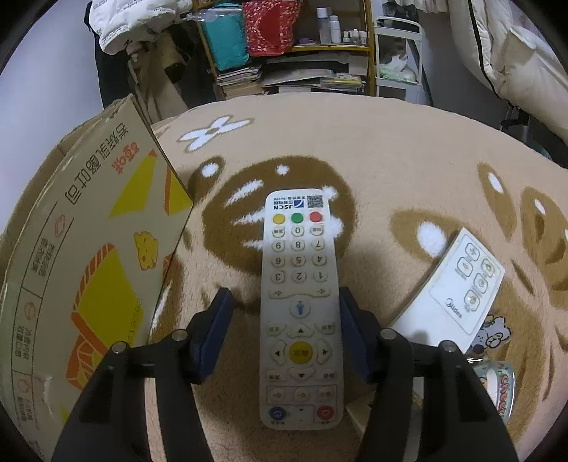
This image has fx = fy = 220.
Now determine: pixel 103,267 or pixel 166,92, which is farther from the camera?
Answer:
pixel 166,92
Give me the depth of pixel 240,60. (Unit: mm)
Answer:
679 mm
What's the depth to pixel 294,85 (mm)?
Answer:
797 mm
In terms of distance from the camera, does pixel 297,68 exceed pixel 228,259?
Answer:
yes
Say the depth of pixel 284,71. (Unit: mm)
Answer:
772 mm
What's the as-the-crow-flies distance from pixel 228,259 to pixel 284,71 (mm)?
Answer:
973 mm
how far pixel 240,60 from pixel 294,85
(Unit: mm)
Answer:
260 mm
